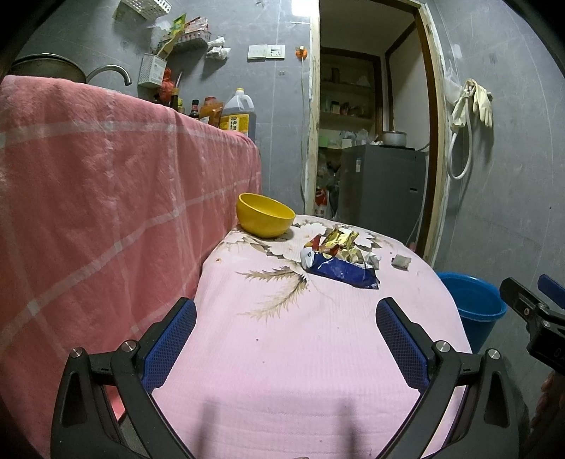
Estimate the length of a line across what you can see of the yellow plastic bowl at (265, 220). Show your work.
True span ≈ 12.4 cm
Edges: (236, 206), (289, 227)
Span in the image = √((289 - 236)² + (227 - 206)²) = 57 px
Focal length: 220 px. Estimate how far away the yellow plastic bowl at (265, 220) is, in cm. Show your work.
Distance = focal length × true span / span in the image = 220 × 12.4 / 57 = 47.9 cm
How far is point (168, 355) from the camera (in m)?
0.074
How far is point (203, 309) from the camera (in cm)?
25.3
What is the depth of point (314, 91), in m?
0.802
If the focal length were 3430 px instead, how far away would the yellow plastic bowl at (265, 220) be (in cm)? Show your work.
Distance = focal length × true span / span in the image = 3430 × 12.4 / 57 = 746.2 cm
